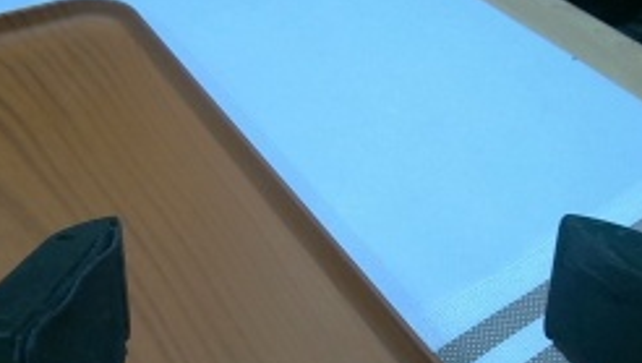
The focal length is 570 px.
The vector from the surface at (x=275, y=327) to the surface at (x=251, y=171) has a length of 8.4 cm.
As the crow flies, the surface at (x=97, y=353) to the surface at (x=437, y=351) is 17.0 cm.
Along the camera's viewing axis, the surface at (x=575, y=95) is 36.0 cm out.
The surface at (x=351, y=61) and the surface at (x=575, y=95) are 13.9 cm apart.
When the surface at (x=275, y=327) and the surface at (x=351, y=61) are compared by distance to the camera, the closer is the surface at (x=275, y=327).
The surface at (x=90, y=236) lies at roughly 8.5 cm from the camera.
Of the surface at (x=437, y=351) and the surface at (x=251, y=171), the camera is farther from the surface at (x=251, y=171).
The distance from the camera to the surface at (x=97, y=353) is 7.9 cm.
